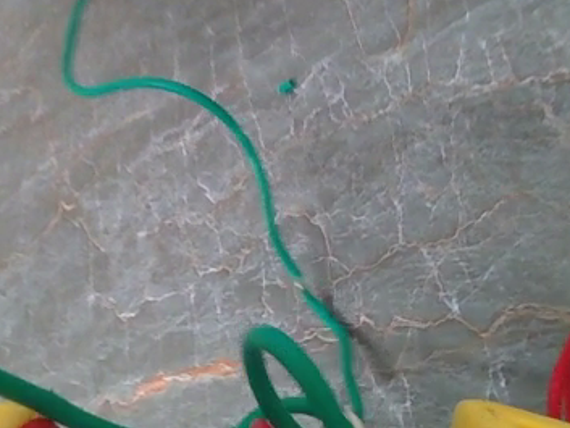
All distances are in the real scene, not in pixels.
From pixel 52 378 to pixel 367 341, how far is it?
16.0 centimetres

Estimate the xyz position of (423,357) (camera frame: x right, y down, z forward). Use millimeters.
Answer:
(34, 35, 156)

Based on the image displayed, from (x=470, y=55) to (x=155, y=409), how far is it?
15.3 centimetres

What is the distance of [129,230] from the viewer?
247mm

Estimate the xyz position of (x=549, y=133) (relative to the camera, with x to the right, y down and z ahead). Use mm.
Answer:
(60, -18, 146)

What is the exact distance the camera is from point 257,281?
0.20 meters

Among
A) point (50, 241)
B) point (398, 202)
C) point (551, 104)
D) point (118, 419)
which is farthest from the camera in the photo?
point (50, 241)

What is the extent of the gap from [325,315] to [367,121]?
0.06 m

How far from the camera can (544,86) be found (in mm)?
149

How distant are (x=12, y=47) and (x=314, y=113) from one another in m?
0.25

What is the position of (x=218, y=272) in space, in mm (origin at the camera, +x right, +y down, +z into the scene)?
(-22, 19, 209)

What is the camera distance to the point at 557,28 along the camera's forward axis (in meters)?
0.15

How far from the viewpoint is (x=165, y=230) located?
23.3cm

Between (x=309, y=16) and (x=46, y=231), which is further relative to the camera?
(x=46, y=231)

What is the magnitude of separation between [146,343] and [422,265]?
113 millimetres

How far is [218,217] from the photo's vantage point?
0.21m

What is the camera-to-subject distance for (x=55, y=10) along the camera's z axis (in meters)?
0.33

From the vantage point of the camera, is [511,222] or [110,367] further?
[110,367]

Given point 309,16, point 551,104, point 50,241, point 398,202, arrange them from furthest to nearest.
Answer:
point 50,241
point 309,16
point 398,202
point 551,104

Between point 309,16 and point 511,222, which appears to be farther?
point 309,16

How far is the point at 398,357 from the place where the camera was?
0.528 ft

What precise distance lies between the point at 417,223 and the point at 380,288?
0.02 meters

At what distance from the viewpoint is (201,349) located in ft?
0.69
